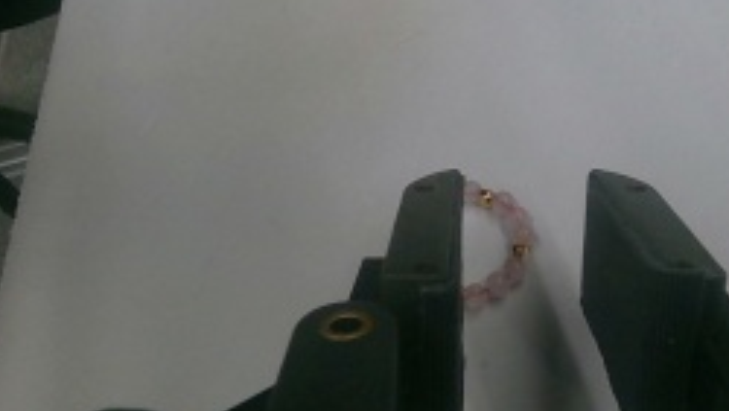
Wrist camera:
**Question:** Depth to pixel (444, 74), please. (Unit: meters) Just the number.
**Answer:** 0.153

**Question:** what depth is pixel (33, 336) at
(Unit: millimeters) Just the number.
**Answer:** 139

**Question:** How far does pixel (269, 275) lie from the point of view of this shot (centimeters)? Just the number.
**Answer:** 13.3

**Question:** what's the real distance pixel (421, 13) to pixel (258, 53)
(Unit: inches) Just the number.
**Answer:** 1.8

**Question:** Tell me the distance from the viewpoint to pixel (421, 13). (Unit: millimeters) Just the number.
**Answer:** 167

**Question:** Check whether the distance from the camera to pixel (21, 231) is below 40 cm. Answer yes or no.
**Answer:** yes

